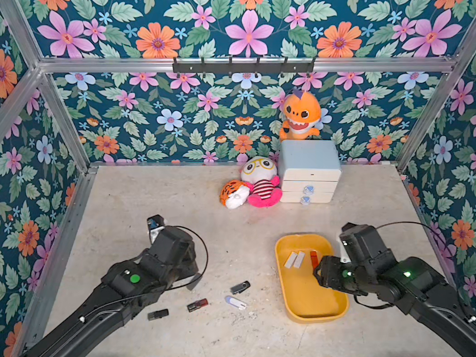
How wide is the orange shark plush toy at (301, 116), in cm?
10.5
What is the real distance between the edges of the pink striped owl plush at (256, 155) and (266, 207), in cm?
18.3
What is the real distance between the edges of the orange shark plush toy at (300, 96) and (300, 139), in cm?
13.6
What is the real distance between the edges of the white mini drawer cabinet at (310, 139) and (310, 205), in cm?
21.5
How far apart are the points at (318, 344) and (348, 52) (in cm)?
79.4
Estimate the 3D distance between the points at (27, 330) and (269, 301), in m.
0.66
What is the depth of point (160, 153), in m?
1.23
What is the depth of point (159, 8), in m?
0.85
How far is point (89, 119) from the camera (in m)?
1.12
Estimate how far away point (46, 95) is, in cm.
101.6
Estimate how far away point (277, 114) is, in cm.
111.1
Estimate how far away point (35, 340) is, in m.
0.86
